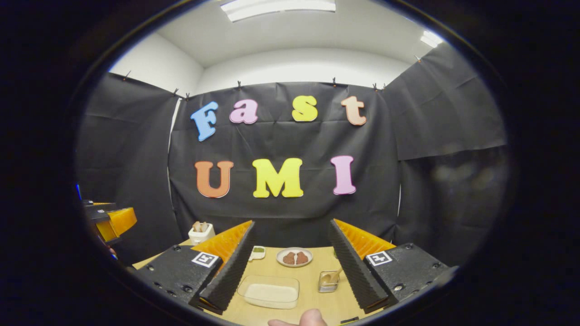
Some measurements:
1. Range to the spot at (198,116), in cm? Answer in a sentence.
The distance from the camera to the spot at (198,116) is 101.6 centimetres.
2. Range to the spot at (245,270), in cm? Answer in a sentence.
The distance from the camera to the spot at (245,270) is 52.5 centimetres.
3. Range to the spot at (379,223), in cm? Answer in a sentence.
The distance from the camera to the spot at (379,223) is 86.8 centimetres.
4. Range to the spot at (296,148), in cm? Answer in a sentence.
The distance from the camera to the spot at (296,148) is 103.0 centimetres.
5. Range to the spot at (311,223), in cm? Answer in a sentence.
The distance from the camera to the spot at (311,223) is 93.7 centimetres.
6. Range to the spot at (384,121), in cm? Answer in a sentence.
The distance from the camera to the spot at (384,121) is 101.1 centimetres.
